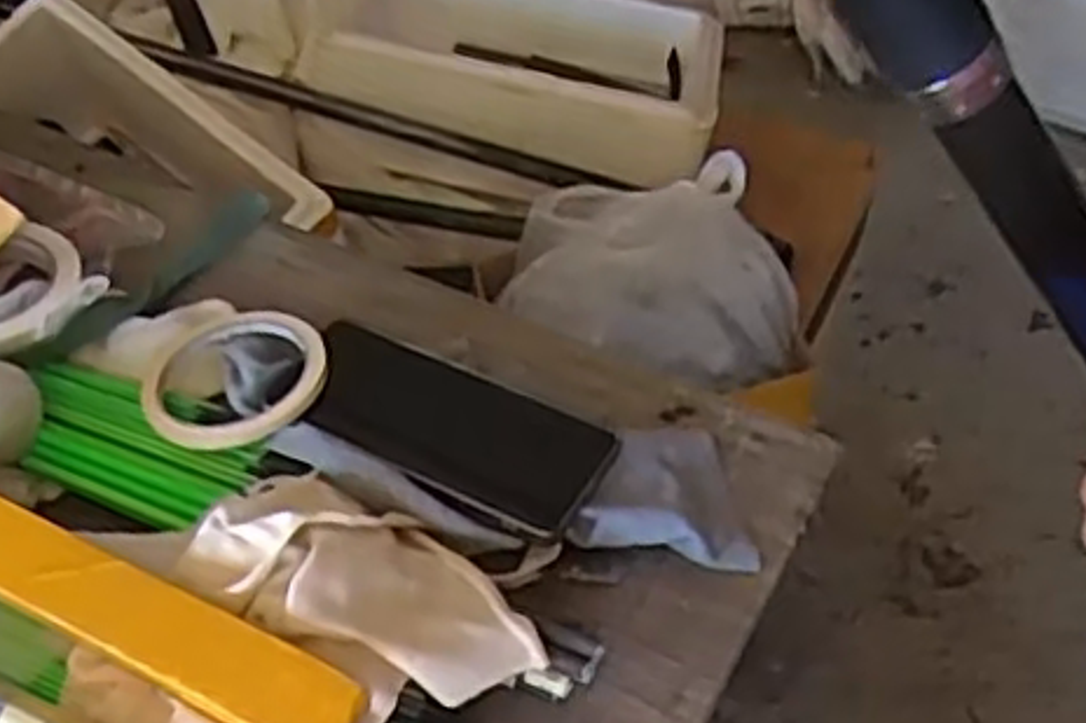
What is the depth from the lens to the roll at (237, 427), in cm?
65.4
